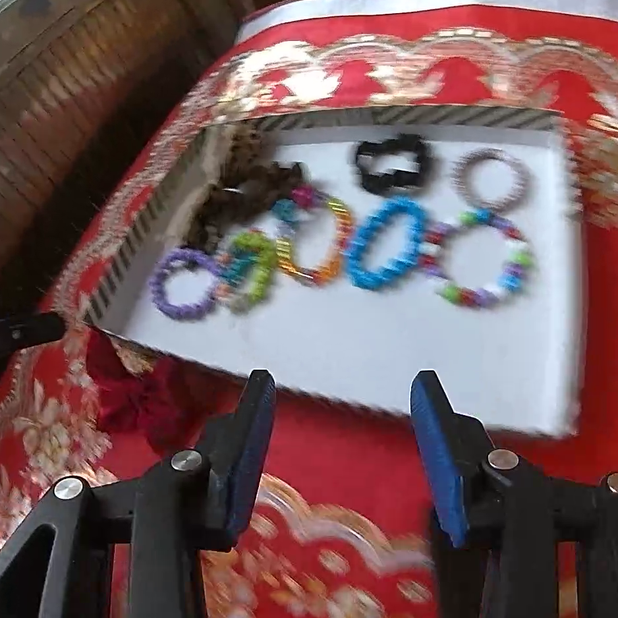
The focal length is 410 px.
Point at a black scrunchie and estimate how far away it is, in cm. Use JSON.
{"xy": [378, 182], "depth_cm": 29.0}
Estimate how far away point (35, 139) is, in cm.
42.5
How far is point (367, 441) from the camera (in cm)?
20.6
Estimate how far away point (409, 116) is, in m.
0.298
